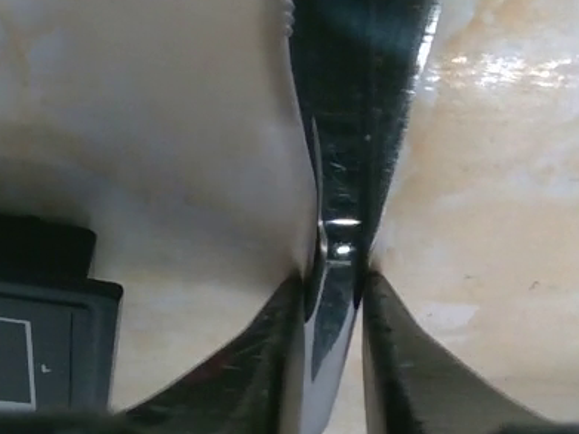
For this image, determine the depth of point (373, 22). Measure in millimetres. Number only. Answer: 93
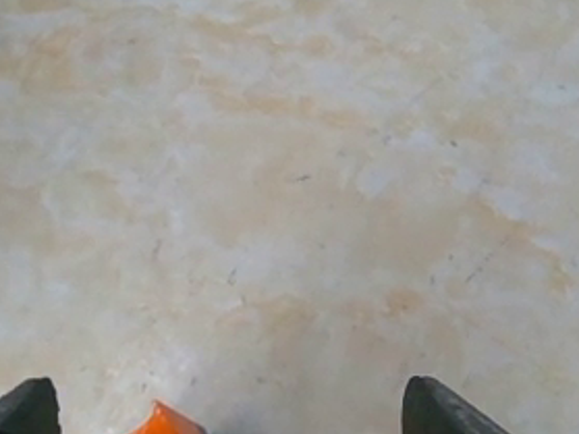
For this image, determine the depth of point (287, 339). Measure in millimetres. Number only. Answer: 363
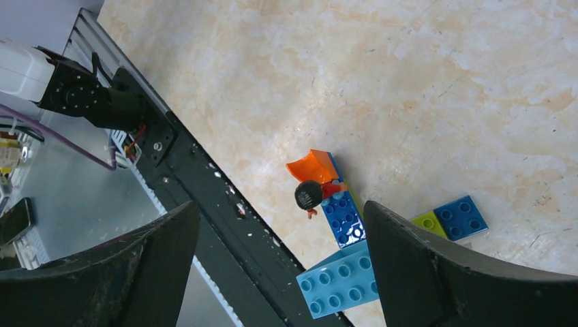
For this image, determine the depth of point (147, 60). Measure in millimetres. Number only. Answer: 493
